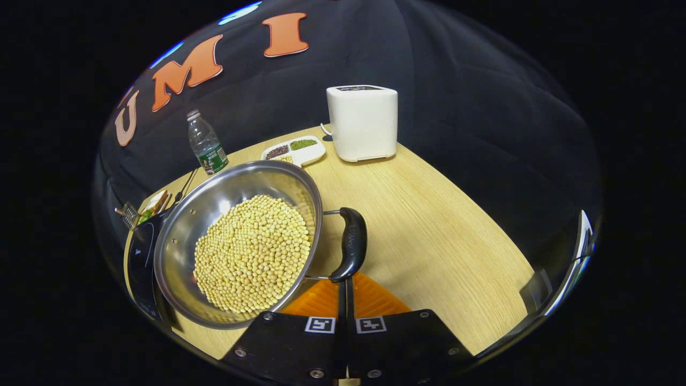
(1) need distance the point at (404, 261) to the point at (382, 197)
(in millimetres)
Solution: The distance is about 114 mm.
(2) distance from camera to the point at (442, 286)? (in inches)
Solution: Looks like 5.3 in.
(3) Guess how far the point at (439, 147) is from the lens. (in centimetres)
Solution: Looks like 59.7 cm.
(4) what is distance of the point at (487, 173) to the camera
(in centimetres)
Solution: Around 46.6 cm.
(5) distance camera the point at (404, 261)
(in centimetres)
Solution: Around 16.7 cm.
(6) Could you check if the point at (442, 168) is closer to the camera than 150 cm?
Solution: Yes.
